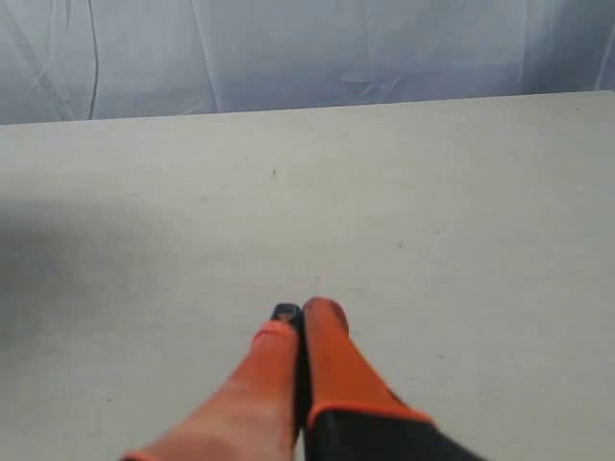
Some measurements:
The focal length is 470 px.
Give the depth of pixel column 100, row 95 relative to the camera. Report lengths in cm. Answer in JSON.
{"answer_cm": 79.9}
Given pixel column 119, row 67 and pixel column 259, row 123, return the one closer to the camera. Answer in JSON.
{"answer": "pixel column 259, row 123"}
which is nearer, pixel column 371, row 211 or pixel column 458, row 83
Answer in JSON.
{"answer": "pixel column 371, row 211"}
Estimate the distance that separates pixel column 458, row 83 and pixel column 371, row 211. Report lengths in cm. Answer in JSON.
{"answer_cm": 39.5}
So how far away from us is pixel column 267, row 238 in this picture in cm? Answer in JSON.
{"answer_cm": 43.9}
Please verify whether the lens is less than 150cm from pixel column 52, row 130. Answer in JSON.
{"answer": true}
